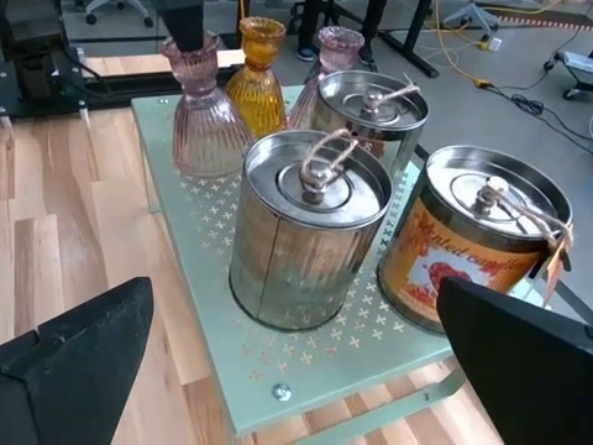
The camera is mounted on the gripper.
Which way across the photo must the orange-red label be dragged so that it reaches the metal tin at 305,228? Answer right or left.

left

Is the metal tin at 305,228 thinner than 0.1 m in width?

Yes

